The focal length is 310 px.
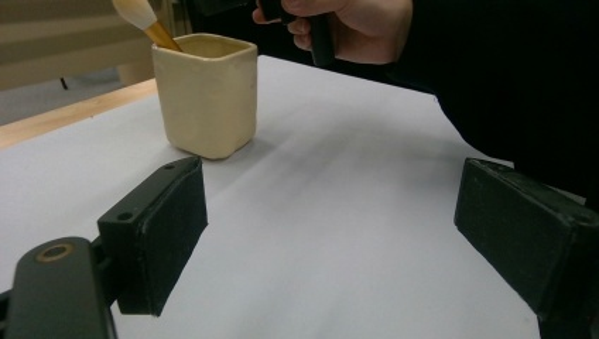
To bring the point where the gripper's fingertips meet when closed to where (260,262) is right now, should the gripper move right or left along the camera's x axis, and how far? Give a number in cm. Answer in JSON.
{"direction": "left", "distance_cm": 3.9}

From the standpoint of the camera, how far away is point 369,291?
0.725ft

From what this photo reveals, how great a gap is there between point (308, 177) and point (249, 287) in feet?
0.461

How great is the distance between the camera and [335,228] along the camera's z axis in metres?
0.269

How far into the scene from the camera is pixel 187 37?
0.326 m

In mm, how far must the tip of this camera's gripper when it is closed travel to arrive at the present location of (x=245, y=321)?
130

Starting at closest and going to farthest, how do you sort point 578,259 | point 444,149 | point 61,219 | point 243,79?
point 578,259, point 61,219, point 243,79, point 444,149

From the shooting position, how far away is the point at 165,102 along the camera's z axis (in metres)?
0.308

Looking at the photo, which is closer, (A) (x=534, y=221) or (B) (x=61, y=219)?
(A) (x=534, y=221)

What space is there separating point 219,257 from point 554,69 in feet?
1.056

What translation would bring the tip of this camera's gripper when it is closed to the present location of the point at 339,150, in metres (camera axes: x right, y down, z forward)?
(0.039, -0.031, 0.261)

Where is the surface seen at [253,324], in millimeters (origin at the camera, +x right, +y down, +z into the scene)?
(-29, 99, 195)

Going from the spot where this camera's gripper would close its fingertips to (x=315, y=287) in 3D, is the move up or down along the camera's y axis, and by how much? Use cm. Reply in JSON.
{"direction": "down", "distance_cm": 7.7}

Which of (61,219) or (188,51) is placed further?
(188,51)

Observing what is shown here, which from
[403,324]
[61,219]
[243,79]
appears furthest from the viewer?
[243,79]

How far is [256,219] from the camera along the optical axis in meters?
0.270

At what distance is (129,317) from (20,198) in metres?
0.169

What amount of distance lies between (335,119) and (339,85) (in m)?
0.139

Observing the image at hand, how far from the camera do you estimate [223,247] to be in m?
0.242

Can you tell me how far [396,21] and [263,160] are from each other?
0.192 metres

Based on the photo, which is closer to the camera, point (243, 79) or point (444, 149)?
point (243, 79)

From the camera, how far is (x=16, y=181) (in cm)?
28.3

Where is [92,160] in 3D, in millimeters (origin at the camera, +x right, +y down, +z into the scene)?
(-217, -10, 319)

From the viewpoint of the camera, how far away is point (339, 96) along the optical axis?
510 millimetres

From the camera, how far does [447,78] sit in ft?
0.979

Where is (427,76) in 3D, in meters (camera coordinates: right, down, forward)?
(0.128, -0.093, 0.305)

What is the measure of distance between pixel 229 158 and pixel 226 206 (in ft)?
0.253
